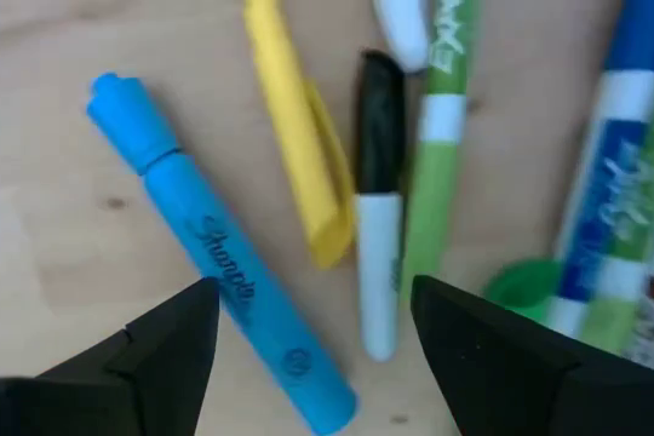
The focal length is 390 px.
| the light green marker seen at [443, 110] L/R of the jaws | right |
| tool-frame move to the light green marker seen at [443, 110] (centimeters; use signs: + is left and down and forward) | [-3.3, -4.8, +0.8] |
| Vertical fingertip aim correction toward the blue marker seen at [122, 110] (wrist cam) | up |
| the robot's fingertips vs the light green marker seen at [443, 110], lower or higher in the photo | lower |
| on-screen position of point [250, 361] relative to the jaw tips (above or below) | below |
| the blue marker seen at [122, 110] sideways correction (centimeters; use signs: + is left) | +5.1 |
